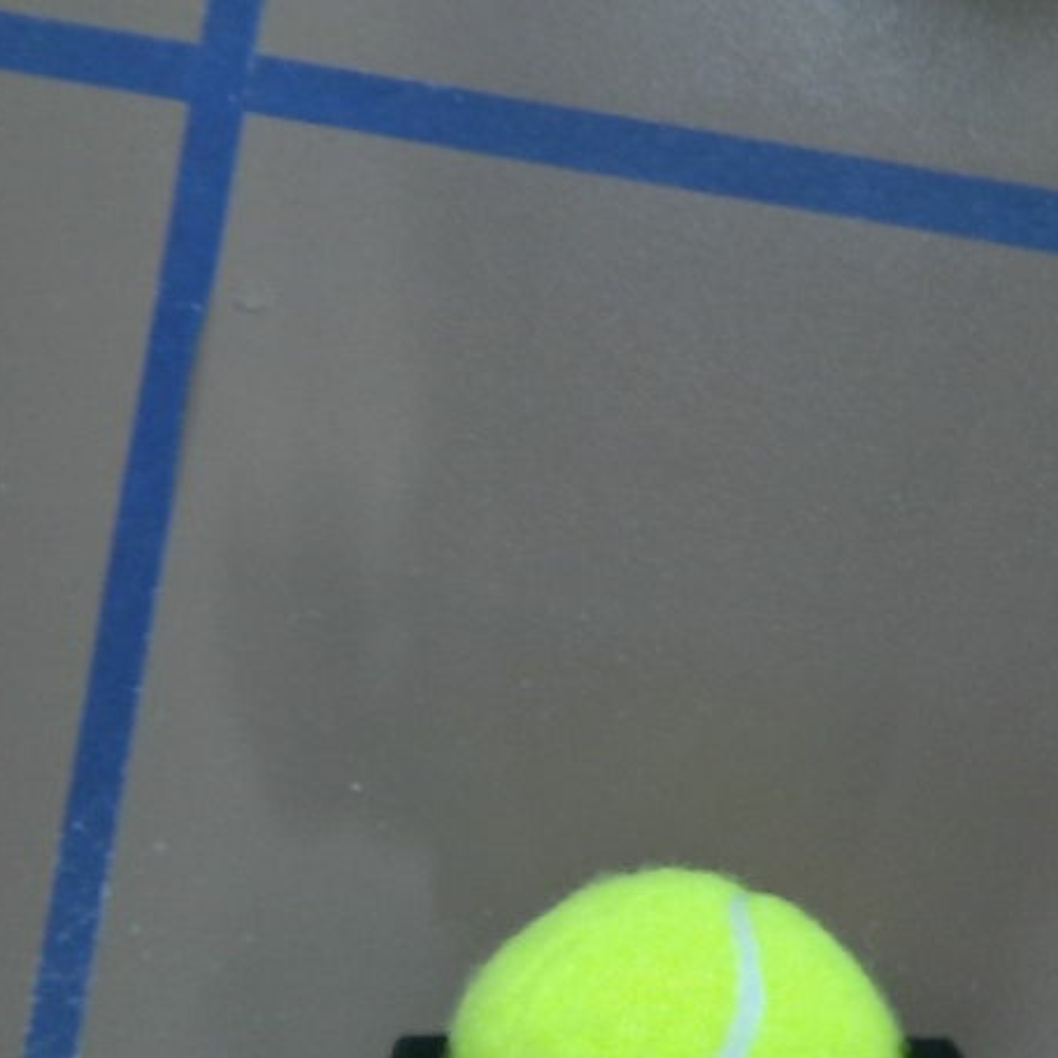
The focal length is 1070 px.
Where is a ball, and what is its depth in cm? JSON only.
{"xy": [656, 966], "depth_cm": 14.0}
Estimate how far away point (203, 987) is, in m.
0.194
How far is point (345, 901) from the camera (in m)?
0.191
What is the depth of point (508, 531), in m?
0.187
